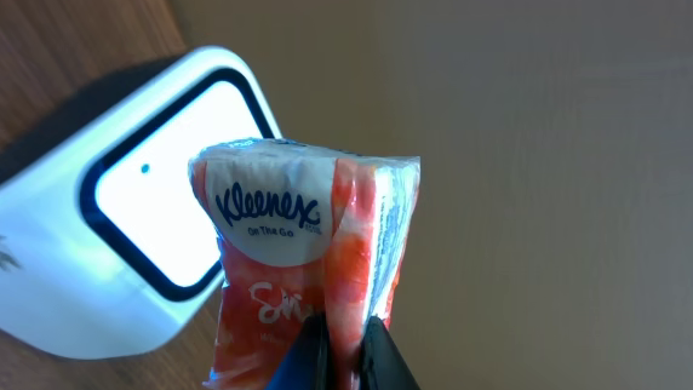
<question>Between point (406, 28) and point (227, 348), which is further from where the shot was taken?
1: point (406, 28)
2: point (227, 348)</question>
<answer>1</answer>
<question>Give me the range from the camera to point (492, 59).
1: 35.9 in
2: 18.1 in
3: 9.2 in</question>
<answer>3</answer>
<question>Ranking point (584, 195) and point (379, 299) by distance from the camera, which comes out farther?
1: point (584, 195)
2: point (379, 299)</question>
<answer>1</answer>
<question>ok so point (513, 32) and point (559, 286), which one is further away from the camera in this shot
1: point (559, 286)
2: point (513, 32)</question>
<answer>1</answer>
